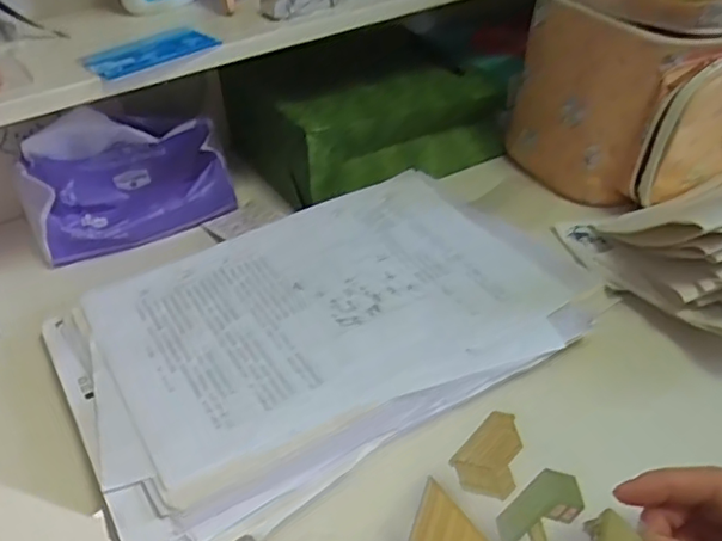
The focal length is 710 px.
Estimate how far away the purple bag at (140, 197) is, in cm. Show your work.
Edges: (22, 206), (214, 142)
True size ~ 16.0 cm
Apparent size = sqrt((214 - 22)**2 + (206 - 142)**2) = 202 px
Depth = focal length * true size / apparent size = 710 * 16.0 / 202 = 56.2 cm
